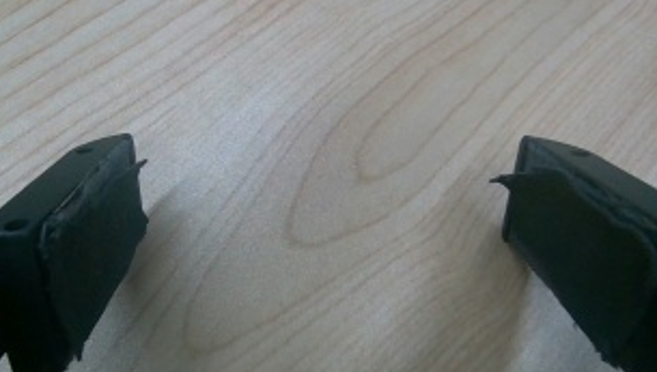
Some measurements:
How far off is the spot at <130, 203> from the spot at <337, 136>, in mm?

50 mm.

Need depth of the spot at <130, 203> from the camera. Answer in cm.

8.4 cm.

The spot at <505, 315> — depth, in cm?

10.0 cm.

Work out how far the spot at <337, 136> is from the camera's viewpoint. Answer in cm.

11.2 cm.

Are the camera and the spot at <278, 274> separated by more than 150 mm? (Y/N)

N.

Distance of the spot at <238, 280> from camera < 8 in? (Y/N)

Y.

